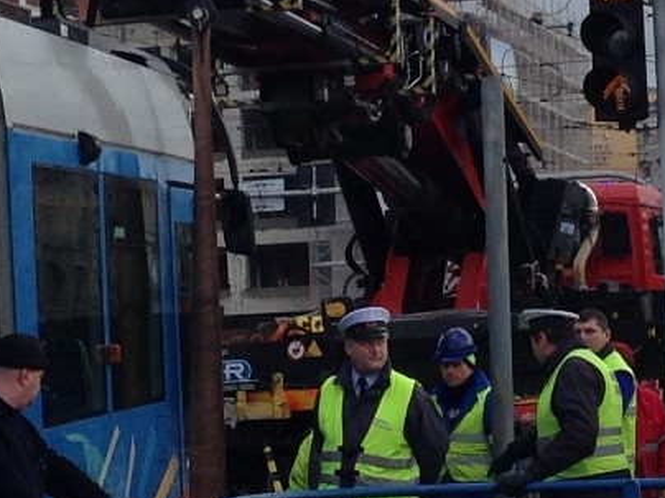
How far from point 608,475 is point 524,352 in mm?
7896

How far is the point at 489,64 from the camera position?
17461 millimetres

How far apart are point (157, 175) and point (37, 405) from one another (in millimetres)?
2431

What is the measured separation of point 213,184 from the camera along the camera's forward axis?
37.7 feet

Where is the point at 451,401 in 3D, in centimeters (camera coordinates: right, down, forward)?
(59, 75, 1135)

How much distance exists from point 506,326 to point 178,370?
277 cm

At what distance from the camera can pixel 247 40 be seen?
49.0 ft

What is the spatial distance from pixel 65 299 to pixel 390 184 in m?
8.82

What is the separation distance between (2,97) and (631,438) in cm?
328

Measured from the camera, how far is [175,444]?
1255 centimetres

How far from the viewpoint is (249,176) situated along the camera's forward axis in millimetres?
59725

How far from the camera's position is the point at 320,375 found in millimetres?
18898

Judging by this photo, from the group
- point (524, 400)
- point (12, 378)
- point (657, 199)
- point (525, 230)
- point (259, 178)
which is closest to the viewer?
point (12, 378)

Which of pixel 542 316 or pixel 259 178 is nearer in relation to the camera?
pixel 542 316

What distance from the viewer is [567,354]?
10088mm

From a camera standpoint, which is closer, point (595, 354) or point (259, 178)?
point (595, 354)

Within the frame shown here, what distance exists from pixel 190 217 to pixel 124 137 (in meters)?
1.41

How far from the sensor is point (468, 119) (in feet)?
62.6

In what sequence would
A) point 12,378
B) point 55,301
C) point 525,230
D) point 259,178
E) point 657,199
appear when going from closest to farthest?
point 12,378 → point 55,301 → point 525,230 → point 657,199 → point 259,178

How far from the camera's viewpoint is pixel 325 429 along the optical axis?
1006 cm

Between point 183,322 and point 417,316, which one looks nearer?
point 183,322

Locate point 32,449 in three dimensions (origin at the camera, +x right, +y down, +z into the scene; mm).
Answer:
(-1163, 778, 8922)

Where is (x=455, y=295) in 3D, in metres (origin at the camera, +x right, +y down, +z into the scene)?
(1.10, 0.41, 20.64)
